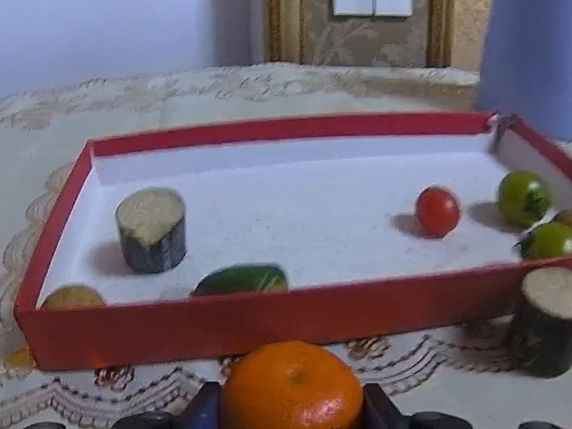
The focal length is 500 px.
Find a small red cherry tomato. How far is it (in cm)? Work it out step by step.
Position in the image: (436, 206)
Edge pixels: (423, 191), (451, 230)
Size in the image = √((451 − 423)² + (230 − 191)²) = 48 px
True size ≈ 2.7 cm
Depth = focal length × true size / size in the image = 500 × 2.7 / 48 = 28.1 cm
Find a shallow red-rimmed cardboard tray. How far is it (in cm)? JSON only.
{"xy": [153, 330], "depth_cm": 18.2}
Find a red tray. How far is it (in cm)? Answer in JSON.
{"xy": [316, 194], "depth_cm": 31.0}
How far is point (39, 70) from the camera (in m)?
0.80
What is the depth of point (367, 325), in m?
0.20
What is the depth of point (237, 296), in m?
0.18
